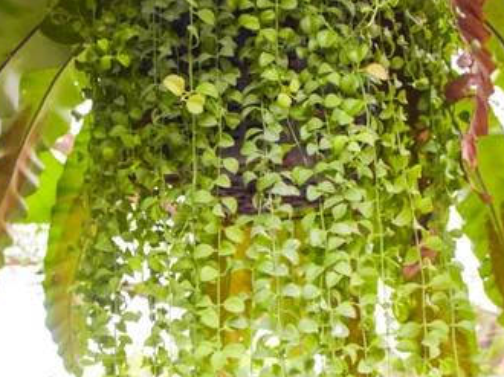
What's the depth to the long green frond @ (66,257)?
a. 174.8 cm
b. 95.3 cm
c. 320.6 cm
a
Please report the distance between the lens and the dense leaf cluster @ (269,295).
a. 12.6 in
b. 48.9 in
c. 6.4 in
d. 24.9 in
b
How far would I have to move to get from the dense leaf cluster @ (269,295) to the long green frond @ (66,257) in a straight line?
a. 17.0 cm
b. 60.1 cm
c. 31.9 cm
b
